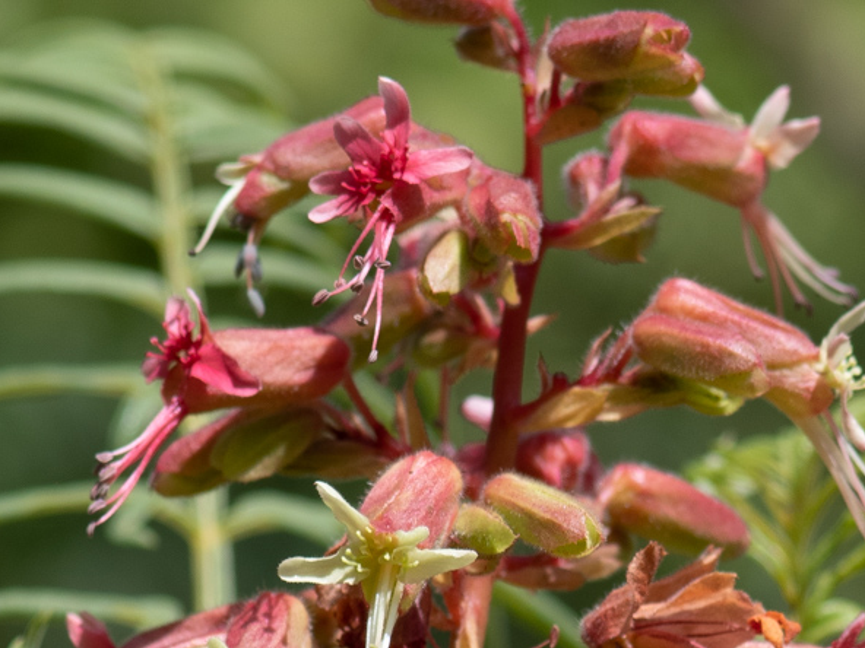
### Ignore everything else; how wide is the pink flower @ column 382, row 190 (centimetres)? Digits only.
1.2

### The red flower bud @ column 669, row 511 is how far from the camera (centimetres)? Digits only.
23.5

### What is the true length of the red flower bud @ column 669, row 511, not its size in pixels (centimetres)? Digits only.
1.5

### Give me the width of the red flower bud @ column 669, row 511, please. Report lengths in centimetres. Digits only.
0.6

